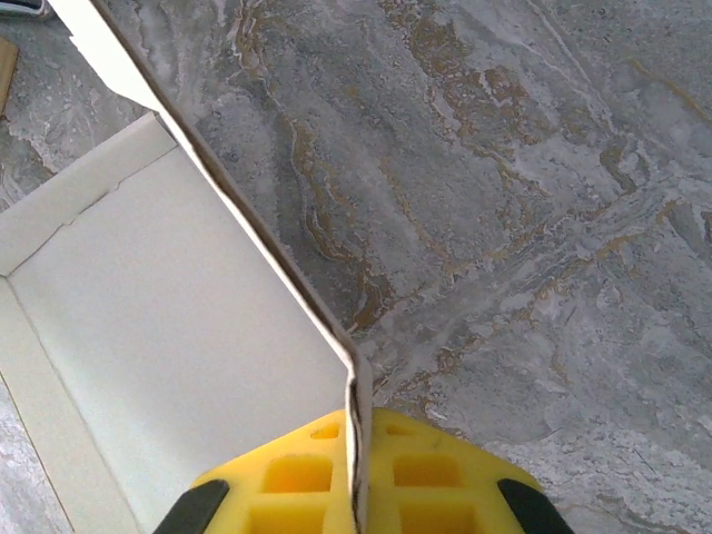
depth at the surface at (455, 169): 23.5 cm
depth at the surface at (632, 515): 20.5 cm
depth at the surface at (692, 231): 21.1 cm
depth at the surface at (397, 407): 23.0 cm
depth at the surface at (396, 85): 24.5 cm
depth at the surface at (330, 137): 25.0 cm
